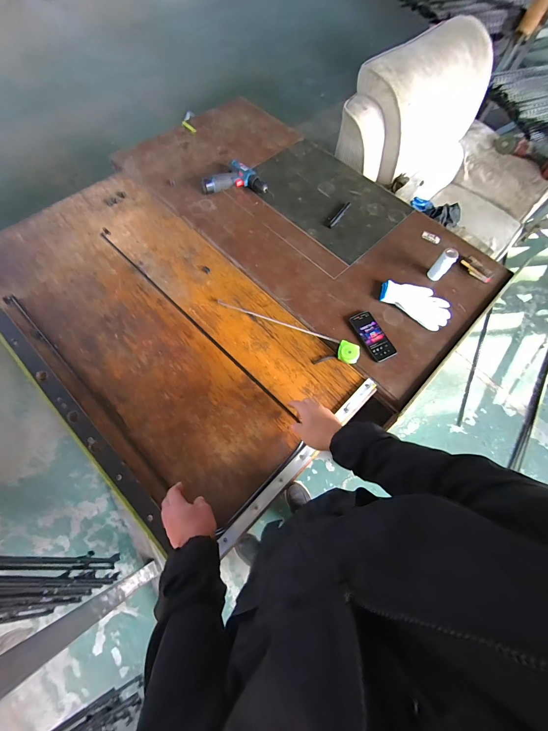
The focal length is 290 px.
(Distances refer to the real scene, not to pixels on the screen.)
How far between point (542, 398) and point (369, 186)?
1561 mm

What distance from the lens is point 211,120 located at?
4.128 ft

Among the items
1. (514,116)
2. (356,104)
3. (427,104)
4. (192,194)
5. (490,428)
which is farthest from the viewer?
(514,116)

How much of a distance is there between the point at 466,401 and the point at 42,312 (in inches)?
76.55

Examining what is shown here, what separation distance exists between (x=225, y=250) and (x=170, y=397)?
0.516 meters

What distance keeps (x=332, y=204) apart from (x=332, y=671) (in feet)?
3.998

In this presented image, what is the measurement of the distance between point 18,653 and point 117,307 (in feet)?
2.483

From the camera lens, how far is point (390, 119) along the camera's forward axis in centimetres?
121.9

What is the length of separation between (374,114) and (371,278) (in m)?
0.802

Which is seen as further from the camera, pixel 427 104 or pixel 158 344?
pixel 427 104

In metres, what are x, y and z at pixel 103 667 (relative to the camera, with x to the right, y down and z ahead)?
(-0.653, 1.160, 1.116)

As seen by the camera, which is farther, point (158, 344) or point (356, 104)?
point (356, 104)

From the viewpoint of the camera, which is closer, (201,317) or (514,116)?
(201,317)

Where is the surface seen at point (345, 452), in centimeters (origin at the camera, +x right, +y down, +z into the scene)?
(13.9, 16.9, 56.3)

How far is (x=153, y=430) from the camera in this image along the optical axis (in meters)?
0.739

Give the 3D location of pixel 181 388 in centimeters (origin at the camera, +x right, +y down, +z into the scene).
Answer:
(-24.8, 6.3, 77.9)

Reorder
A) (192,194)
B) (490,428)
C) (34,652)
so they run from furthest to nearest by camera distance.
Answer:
(490,428)
(192,194)
(34,652)

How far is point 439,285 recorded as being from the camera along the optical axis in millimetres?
973

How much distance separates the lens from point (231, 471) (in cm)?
70.4

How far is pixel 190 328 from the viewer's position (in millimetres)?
851

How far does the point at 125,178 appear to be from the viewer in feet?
3.571

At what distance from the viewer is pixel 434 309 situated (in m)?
0.909

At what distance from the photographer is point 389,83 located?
3.779 feet
